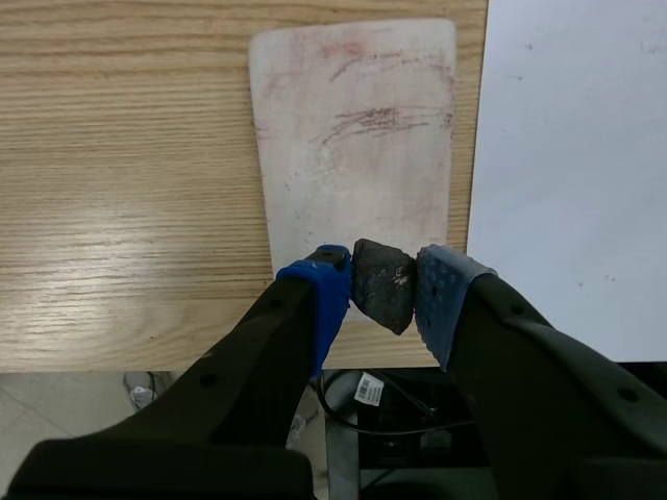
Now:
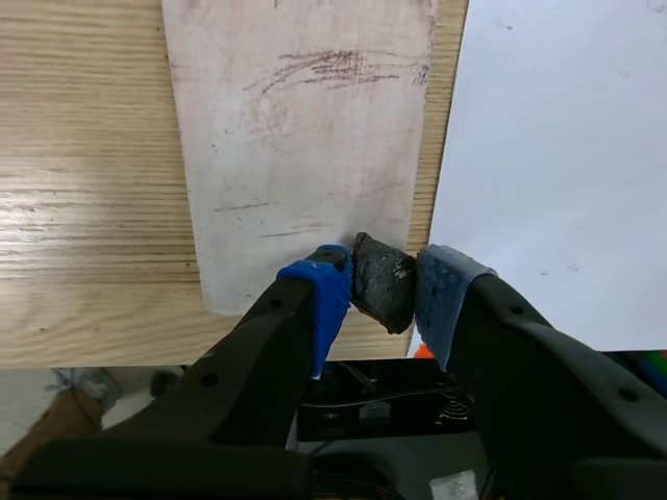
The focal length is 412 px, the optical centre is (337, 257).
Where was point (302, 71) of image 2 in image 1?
[353, 125]
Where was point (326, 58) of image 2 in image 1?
[370, 115]
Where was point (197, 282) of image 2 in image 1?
hidden
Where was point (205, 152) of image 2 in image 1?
[280, 190]
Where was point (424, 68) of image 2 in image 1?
[448, 115]
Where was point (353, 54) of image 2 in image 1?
[391, 110]
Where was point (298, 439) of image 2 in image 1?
[360, 467]
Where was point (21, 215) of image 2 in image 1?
[143, 246]
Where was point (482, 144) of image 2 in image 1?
[506, 171]
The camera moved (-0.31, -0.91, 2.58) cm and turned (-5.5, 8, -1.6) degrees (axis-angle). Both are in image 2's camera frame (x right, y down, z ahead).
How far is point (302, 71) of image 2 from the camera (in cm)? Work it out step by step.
Same point in image 1: (353, 125)
Lens distortion: small
With the camera's turn undone = (353, 125) rotated by (5.5, -8, 1.6) degrees = (299, 79)
Shift in y = 79 - 71 = 8 px, too small to triangulate
Depth by eye ≈ 9.7 cm
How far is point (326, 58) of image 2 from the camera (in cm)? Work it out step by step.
Same point in image 1: (370, 115)
Lens distortion: small
With the camera's turn undone = (370, 115) rotated by (5.5, -8, 1.6) degrees = (317, 70)
Shift in y = 70 - 58 = 12 px
Pixels from centre = 70 - 257 = -187 px
Depth = (focal length · move down - pixels from centre · move ahead) / shift = (412 · (-0.91) - (-187) · 2.58) / 12 = (-374.92 - (-482.46)) / 12 = 107.54 / 12 = 9.0 cm
